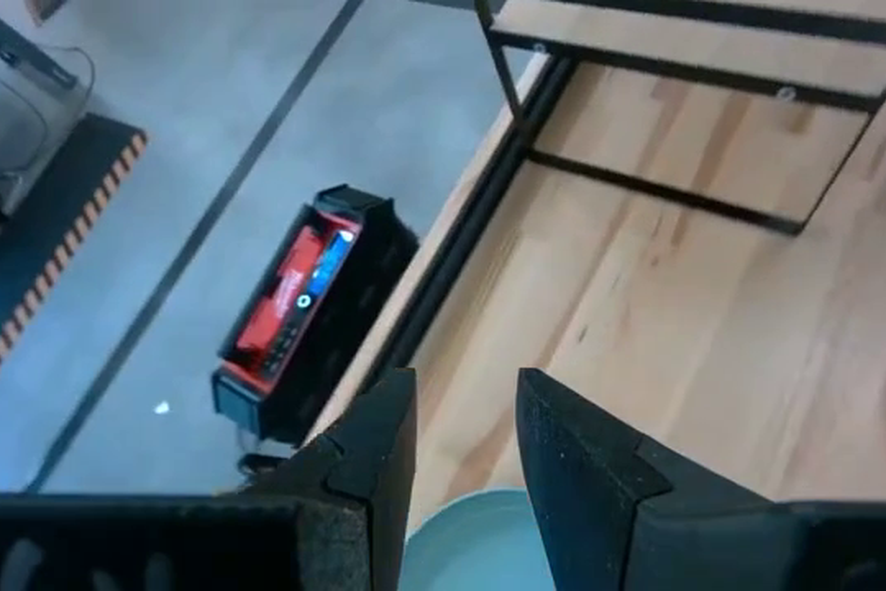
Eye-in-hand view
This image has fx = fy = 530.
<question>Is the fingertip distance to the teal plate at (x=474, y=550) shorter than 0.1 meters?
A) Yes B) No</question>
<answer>B</answer>
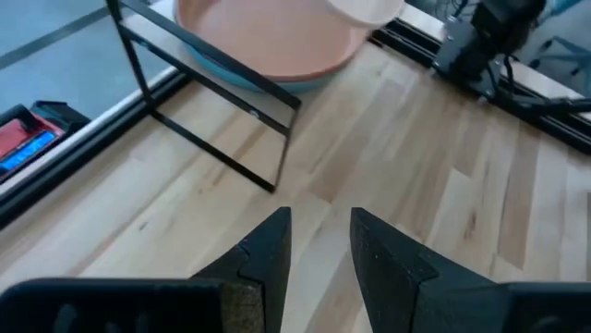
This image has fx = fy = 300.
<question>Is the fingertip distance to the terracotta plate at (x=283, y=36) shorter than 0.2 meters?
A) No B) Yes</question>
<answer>A</answer>
